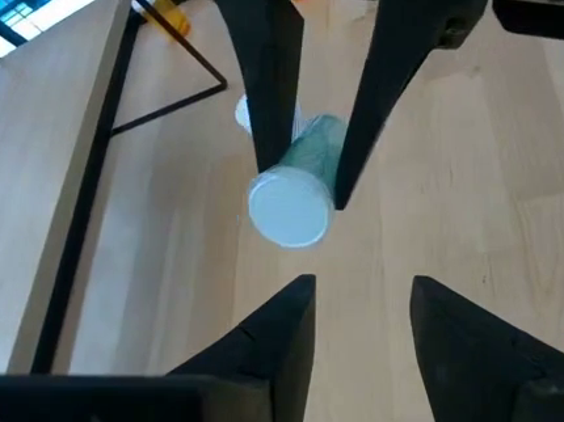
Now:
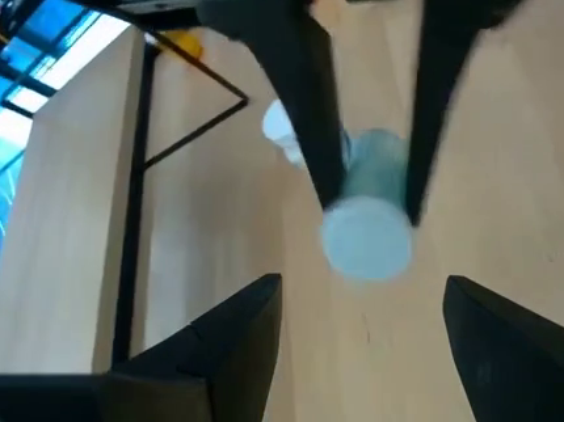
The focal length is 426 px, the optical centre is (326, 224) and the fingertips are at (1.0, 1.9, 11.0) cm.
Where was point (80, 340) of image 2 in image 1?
[7, 313]
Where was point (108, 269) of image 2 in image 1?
[54, 230]
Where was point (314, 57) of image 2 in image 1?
[281, 33]
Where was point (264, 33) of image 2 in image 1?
out of view
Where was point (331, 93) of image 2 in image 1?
[294, 73]
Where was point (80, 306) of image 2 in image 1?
[18, 264]
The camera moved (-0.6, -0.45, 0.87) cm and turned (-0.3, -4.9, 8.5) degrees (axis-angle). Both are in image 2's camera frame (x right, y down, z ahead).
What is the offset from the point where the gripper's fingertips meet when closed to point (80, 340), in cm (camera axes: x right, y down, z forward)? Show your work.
In image 1: (7, 313)
Lens distortion: too large to triangulate
Estimated depth ≈ 28.1 cm
Right of the camera ≈ -16.4 cm
Down from the camera ≈ 7.8 cm
Offset = (right, down, depth) - fingertips = (-16.4, 7.8, 28.1) - (1.0, 1.9, 11.0) = (-17.4, 5.9, 17.1) cm
Between the fingers? no
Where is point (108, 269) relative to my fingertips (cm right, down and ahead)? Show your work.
In image 1: (54, 230)
Lens distortion: small
Without the rotation = (54, 230) rotated by (0.3, 4.9, -8.5) degrees = (106, 263)
Parallax in y = 263 - 269 = -6 px, too small to triangulate
Estimated depth ≈ 29.3 cm
Right of the camera ≈ -15.2 cm
Down from the camera ≈ 3.1 cm
Offset = (right, down, depth) - fingertips = (-15.2, 3.1, 29.3) - (1.0, 1.9, 11.0) = (-16.2, 1.2, 18.3) cm
Between the fingers? no
